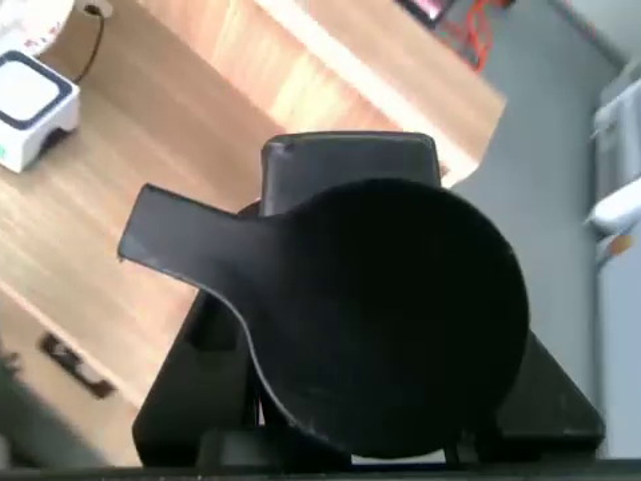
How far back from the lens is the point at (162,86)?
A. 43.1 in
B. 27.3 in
B
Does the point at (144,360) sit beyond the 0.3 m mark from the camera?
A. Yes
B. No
A
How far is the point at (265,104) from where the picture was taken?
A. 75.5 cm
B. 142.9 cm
A
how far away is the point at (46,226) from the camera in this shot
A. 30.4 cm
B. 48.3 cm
B
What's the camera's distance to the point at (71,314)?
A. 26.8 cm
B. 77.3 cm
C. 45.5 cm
C
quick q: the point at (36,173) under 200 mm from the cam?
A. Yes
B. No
B
